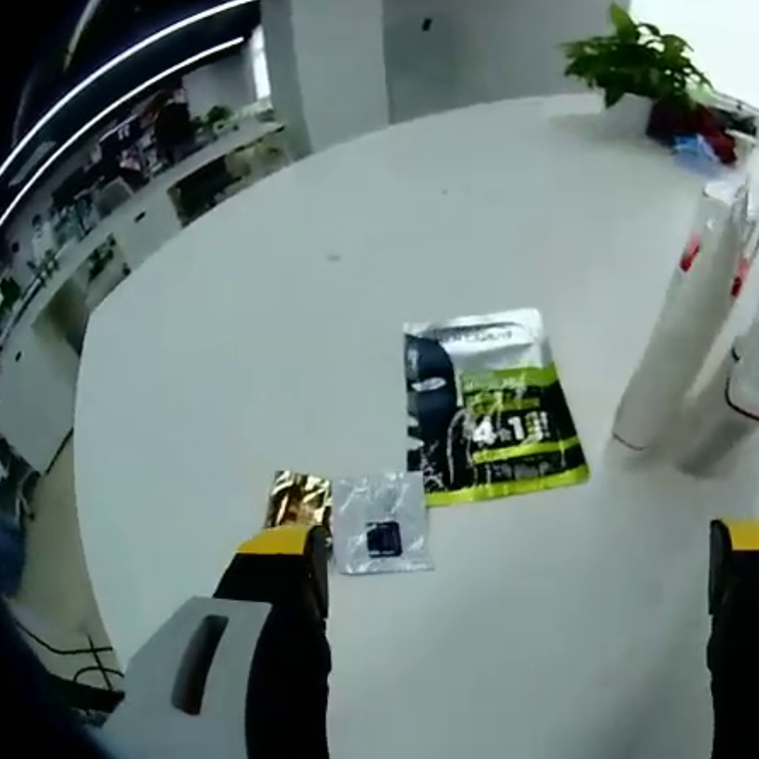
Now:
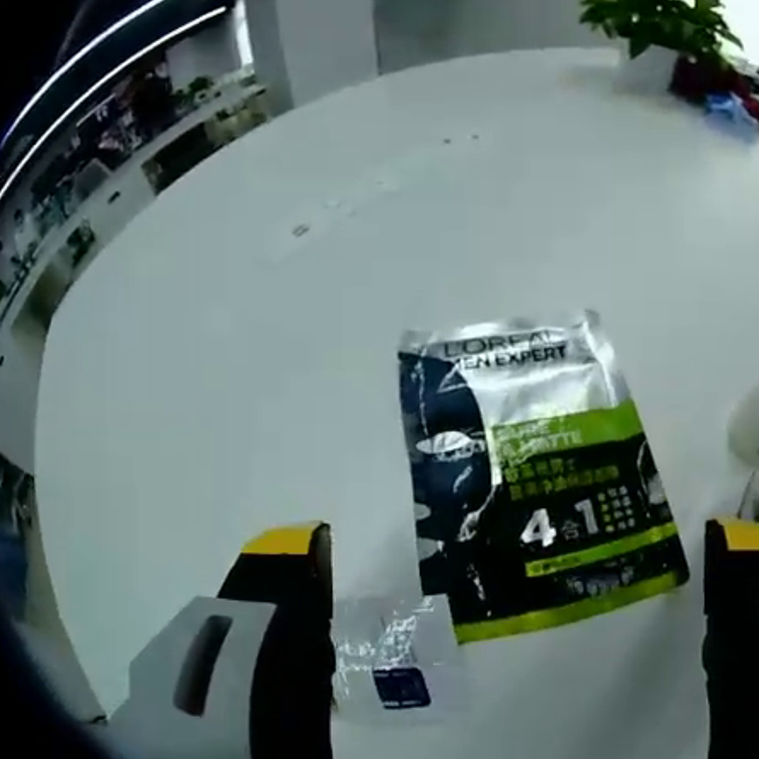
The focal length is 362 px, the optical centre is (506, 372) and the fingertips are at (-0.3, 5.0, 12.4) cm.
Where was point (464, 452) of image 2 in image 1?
[441, 389]
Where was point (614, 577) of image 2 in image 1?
[534, 468]
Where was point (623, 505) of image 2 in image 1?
[541, 423]
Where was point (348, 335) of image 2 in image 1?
[370, 325]
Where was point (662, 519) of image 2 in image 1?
[568, 434]
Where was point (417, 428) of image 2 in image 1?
[412, 377]
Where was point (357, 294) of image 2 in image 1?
[376, 300]
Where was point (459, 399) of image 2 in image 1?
[440, 360]
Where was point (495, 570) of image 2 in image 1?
[454, 458]
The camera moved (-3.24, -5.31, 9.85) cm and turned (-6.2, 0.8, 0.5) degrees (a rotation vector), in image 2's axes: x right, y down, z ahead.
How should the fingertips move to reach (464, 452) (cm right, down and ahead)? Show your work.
Match in image 1: (441, 389)
Lens distortion: small
With the camera's turn undone = (441, 389) rotated by (6.2, -0.8, -0.5) degrees = (436, 350)
Disparity in y = 350 - 452 = -102 px
Pixels from centre = 350 - 372 = -22 px
Depth = (focal length × move down - pixels from centre × move ahead) / disparity = (362 × (-5.31) - (-22) × 9.85) / (-102) = (-1922.22 - (-216.7)) / (-102) = -1705.52 / (-102) = 16.7 cm
Right of the camera = (x - centre x) × depth / focal length = (464 - 506) × 16.7 / 362 = -1.9 cm
Down from the camera = (y - centre y) × depth / focal length = (452 - 372) × 16.7 / 362 = 3.7 cm
Offset = (right, down, depth) - fingertips = (-1.9, 3.7, 16.7) - (-0.3, 5.0, 12.4) = (-1.6, -1.3, 4.3) cm
Between the fingers? no
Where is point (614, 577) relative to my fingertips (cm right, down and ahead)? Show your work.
Match in image 1: (534, 468)
Lens distortion: too large to triangulate
Depth by eye ≈ 13.6 cm
Right of the camera ≈ 4.8 cm
Down from the camera ≈ 9.0 cm
Offset = (right, down, depth) - fingertips = (4.8, 9.0, 13.6) - (-0.3, 5.0, 12.4) = (5.1, 4.0, 1.2) cm
Between the fingers? no
